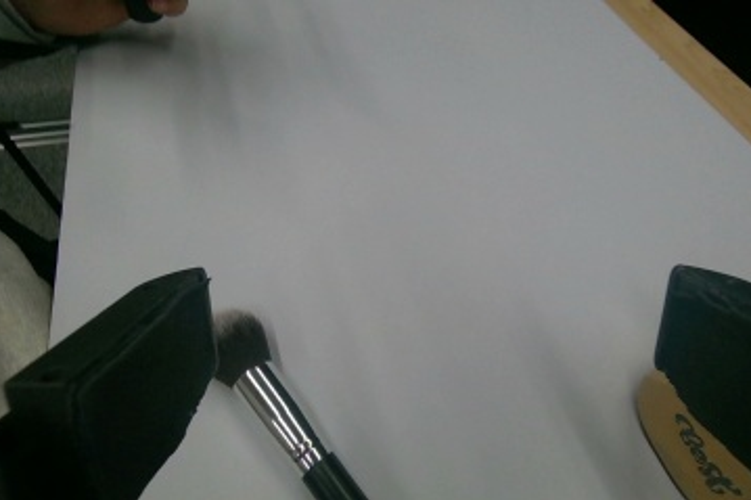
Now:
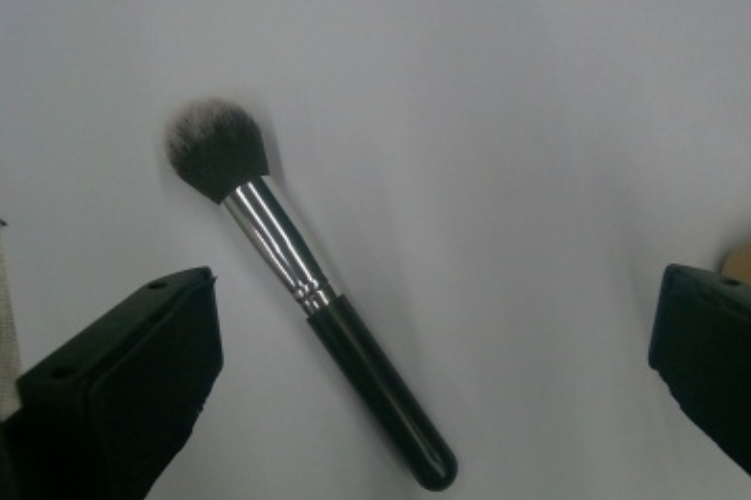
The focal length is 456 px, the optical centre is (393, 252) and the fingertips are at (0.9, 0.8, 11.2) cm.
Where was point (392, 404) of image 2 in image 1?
out of view
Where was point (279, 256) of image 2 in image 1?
[280, 423]
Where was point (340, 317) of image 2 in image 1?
[330, 469]
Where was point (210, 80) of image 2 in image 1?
[232, 297]
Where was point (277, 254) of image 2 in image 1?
[278, 421]
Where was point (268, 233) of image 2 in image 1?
[271, 404]
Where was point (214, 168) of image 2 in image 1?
[231, 357]
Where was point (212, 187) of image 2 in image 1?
[228, 373]
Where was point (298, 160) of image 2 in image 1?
[291, 353]
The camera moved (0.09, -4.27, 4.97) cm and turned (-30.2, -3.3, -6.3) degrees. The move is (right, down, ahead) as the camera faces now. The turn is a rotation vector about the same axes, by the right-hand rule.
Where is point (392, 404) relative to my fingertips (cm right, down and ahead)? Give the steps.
In image 1: out of view, so can't triangulate
Depth by eye ≈ 16.3 cm
Right of the camera = (x − centre x) × depth / focal length = (392 − 393) × 16.3 / 456 = 0.0 cm
Down from the camera = (y − centre y) × depth / focal length = (404 − 252) × 16.3 / 456 = 5.4 cm
From the fingertips = (right, down, depth) − fingertips = (0.0, 5.4, 16.3) − (0.9, 0.8, 11.2) = (-0.9, 4.6, 5.1) cm
Between the fingers? no
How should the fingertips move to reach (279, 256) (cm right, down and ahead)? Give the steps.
In image 1: (280, 423)
Lens distortion: small
With the camera's turn undone = (280, 423) rotated by (30.2, 3.3, 6.3) degrees = (308, 163)
Disparity in y = 163 − 256 = -93 px
Pixels from centre = 163 − 252 = -89 px
Depth = (focal length × move down − pixels from centre × move ahead) / disparity = (456 × (-4.27) − (-89) × 4.97) / (-93) = (-1947.12 − (-442.33)) / (-93) = -1504.79 / (-93) = 16.2 cm
Right of the camera = (x − centre x) × depth / focal length = (279 − 393) × 16.2 / 456 = -4.0 cm
Down from the camera = (y − centre y) × depth / focal length = (256 − 252) × 16.2 / 456 = 0.1 cm
From the fingertips = (right, down, depth) − fingertips = (-4.0, 0.1, 16.2) − (0.9, 0.8, 11.2) = (-4.9, -0.7, 5.0) cm
Between the fingers? no
